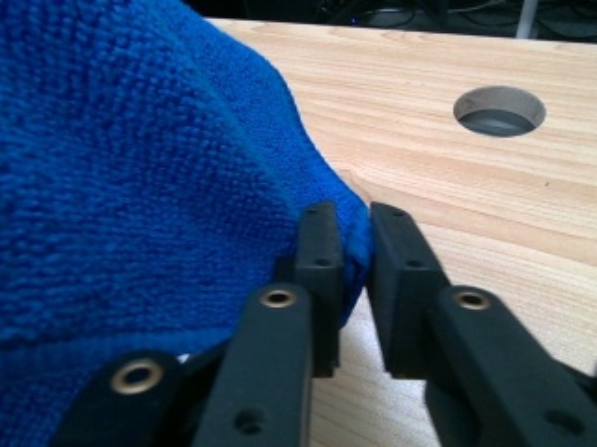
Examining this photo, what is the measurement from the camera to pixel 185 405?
59 mm

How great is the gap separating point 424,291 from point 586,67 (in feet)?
0.820

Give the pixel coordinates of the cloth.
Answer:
(94,168)

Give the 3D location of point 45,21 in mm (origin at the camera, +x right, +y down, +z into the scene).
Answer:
(-41, -33, 67)

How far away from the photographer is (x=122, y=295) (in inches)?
3.10

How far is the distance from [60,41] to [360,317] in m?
0.135

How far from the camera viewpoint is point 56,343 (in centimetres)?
6.8

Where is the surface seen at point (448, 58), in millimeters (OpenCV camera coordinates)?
(104, -114, 274)

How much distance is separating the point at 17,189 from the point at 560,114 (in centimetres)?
25.1

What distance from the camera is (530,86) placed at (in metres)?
0.239

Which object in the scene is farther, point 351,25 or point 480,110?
point 351,25

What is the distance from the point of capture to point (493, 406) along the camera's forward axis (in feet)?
0.162

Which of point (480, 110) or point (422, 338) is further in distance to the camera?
point (480, 110)

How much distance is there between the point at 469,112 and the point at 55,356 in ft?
0.787

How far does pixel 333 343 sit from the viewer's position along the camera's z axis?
79mm

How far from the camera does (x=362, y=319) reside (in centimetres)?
16.5

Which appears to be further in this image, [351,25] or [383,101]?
[351,25]

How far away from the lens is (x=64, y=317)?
0.226ft
